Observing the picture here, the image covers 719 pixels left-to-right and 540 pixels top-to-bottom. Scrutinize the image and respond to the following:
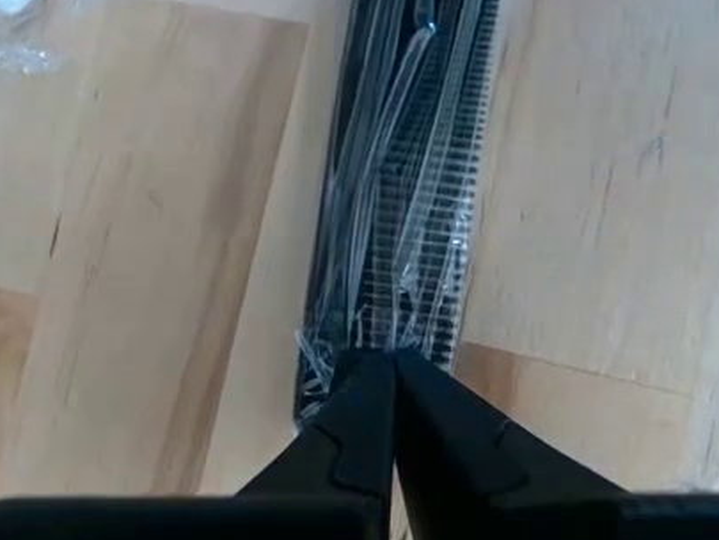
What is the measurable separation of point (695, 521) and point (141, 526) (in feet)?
0.109

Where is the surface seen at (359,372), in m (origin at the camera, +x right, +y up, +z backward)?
(0.000, -0.017, -0.093)

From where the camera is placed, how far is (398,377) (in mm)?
91

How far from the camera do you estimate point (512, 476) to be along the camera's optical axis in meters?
0.061

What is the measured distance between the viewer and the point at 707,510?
3.5 cm

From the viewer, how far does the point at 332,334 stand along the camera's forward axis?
0.358 feet

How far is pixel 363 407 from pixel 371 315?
3.2cm

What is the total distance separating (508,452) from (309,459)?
0.075 ft

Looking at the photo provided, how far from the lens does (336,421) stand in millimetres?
74

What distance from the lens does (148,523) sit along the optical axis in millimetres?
34

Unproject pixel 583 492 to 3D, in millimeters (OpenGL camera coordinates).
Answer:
(22, -22, -58)

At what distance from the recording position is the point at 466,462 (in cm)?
6.5

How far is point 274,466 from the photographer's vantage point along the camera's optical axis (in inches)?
2.50

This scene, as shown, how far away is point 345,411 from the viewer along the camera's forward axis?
0.253 feet

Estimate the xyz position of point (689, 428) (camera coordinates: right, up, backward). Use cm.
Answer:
(6.9, -3.3, -12.0)
